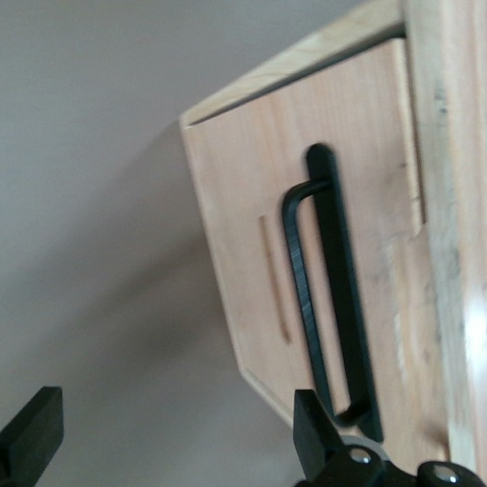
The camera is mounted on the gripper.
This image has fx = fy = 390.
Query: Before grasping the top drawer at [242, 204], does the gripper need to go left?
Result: No.
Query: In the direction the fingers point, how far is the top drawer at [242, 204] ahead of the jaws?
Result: 20.2 centimeters.
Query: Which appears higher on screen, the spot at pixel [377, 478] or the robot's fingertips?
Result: The robot's fingertips.
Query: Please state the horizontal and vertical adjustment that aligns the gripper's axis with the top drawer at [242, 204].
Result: Right 4.7 centimeters, up 6.0 centimeters.
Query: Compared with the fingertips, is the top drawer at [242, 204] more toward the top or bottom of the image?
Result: Top.
